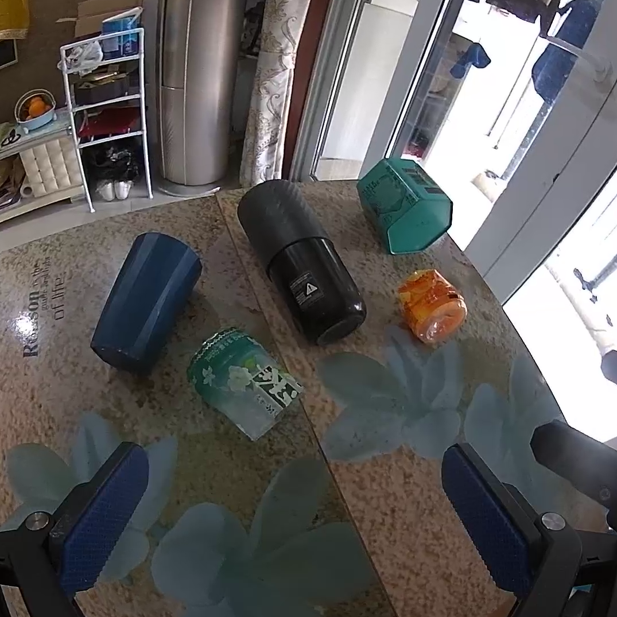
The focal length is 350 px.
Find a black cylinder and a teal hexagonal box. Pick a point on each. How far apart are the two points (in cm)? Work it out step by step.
Black cylinder: pixel (302, 268), depth: about 31.7 cm
Teal hexagonal box: pixel (403, 205), depth: about 38.0 cm
Gap across the image: about 15.2 cm
Depth gap = 38.0 - 31.7 = 6.3 cm
Straight-line distance = sqrt(gap across the image^2 + depth gap^2) = sqrt(15.2^2 + 6.3^2) = 16.5 cm
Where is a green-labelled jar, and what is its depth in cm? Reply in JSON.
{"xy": [245, 381], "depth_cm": 25.6}
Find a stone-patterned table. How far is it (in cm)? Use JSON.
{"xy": [394, 492], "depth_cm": 29.4}
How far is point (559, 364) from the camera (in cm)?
151.3
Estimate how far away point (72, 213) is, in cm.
136.9
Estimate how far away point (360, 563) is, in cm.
25.6
